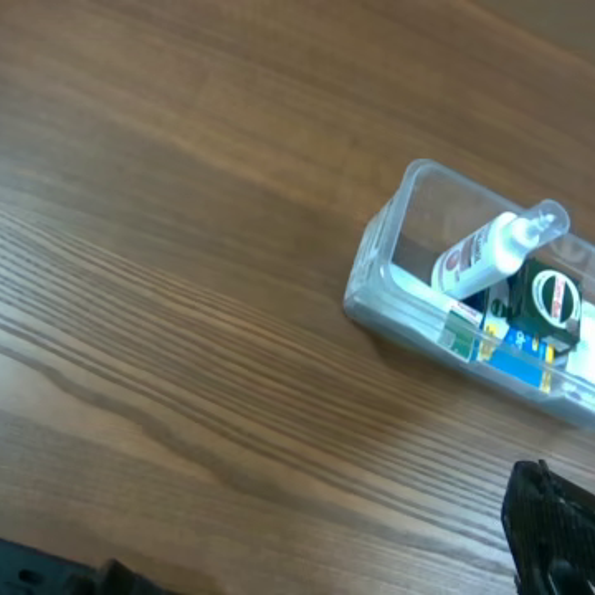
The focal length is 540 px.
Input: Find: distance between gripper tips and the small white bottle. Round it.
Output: Roughly 41 cm
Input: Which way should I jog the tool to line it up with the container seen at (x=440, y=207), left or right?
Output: Right
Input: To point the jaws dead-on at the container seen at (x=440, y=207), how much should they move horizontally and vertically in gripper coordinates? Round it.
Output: Right: 17 cm, down: 7 cm
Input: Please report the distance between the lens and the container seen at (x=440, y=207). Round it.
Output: Roughly 49 cm
